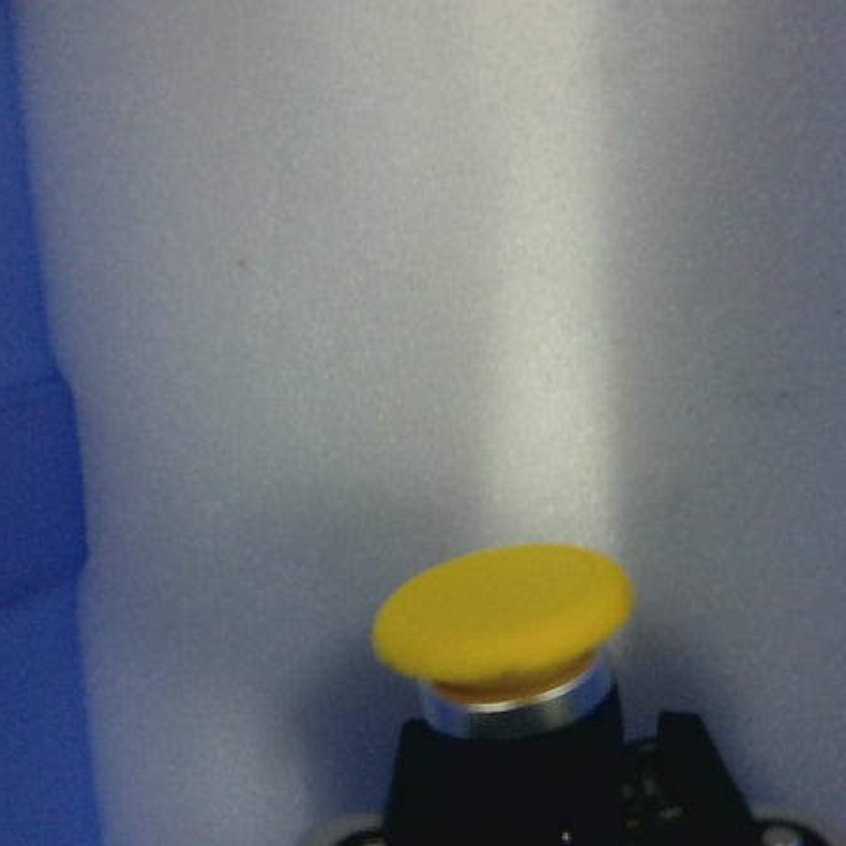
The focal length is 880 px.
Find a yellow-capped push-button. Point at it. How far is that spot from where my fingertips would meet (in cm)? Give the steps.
Where the fingertips would meet: at (551, 771), depth ≈ 16.0 cm
Yellow-capped push-button: at (502, 623), depth ≈ 13.4 cm
Ahead = object depth - fingertip depth = 13.4 - 16.0 = -2.6 cm
Right of the fingertips ≈ -0.9 cm
Down from the fingertips ≈ -3.2 cm
Distance = sqrt(ahead^2 + right^2 + down^2) = sqrt((-2.6)^2 + (-0.9)^2 + (-3.2)^2) = 4.2 cm
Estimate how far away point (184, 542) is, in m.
0.158
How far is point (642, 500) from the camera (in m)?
0.158
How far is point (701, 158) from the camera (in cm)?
15.0
